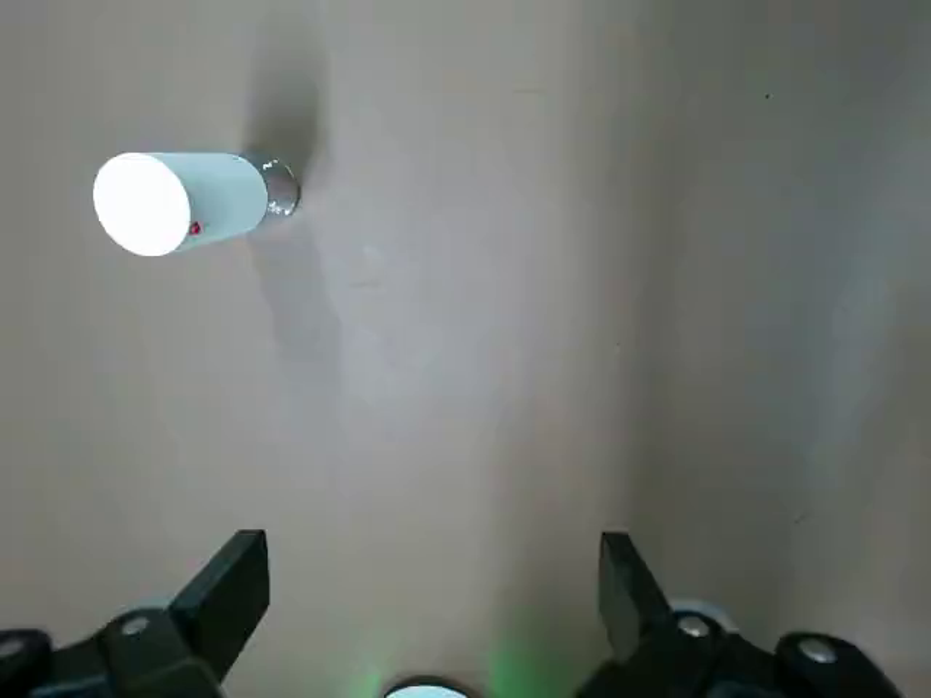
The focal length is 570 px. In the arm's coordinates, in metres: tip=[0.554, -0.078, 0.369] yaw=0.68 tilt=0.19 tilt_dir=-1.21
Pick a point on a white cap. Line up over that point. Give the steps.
White cap: pixel (140, 197)
Spot straight below the gripper: (490, 289)
Error right in the image ≈ -0.198 m
Error up in the image ≈ 0.087 m
Image right, in the arm's axes = (cos(yaw), sin(yaw)) = (cos(0.68), sin(0.68)) = (0.778, 0.629)
Image up, in the arm's axes = (-sin(yaw), cos(yaw)) = (-0.629, 0.778)
Move = error right · image right + error up · image up = -0.198 · (0.778, 0.629) + 0.087 · (-0.629, 0.778) = (-0.209, -0.057) m
Target = tip + move = (0.554, -0.078) + (-0.209, -0.057) = (0.345, -0.135) m
Length of the move = √((-0.209)² + (-0.057)²) = 0.217 m
Lined up to begin with (within 0.02 m)? 0.217 ≥ 0.02, so no
